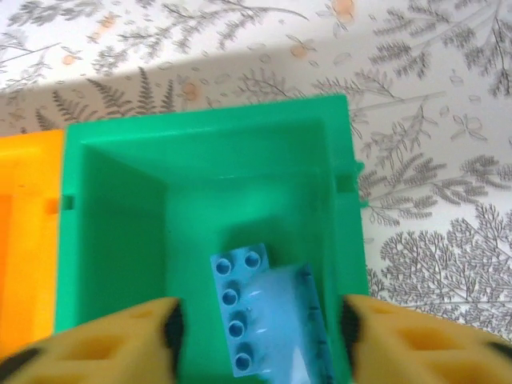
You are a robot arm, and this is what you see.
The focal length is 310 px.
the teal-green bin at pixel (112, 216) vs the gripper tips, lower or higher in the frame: higher
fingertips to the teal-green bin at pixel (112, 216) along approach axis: 5.8 cm
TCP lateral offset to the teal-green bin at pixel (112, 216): left 6.9 cm
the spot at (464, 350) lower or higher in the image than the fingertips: lower
